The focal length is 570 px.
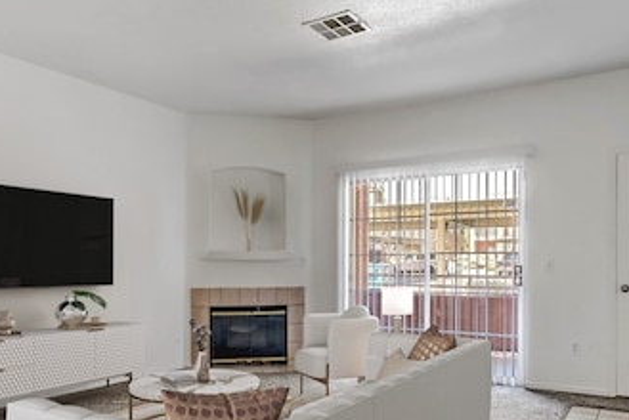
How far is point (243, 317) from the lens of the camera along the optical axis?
20.5 ft

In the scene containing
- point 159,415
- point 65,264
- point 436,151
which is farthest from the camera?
point 436,151

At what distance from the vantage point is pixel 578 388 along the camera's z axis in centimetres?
499

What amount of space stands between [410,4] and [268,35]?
3.45 feet

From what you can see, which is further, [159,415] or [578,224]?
[578,224]

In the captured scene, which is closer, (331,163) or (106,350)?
(106,350)

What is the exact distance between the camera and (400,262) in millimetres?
6104

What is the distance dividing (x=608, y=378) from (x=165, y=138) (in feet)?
15.7

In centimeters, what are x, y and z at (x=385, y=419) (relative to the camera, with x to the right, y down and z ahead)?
(26, 77, 206)

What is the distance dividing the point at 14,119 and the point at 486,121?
4186mm

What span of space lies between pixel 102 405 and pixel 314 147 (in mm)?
3648

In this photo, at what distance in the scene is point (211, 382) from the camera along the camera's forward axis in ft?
11.5

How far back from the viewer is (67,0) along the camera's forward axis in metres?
3.65

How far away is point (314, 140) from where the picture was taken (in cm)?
669

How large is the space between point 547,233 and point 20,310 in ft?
15.1

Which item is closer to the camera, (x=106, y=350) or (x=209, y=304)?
(x=106, y=350)

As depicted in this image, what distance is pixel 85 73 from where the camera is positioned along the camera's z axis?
5024 mm

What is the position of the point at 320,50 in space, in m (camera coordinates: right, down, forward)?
(0.03, -1.21, 4.54)

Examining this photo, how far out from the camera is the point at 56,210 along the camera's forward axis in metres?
4.70

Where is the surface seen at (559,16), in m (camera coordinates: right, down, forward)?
(1.58, -1.24, 3.93)

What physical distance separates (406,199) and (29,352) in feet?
12.7

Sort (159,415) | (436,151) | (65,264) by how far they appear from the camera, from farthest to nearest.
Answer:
(436,151)
(65,264)
(159,415)

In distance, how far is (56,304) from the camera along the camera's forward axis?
15.7 ft
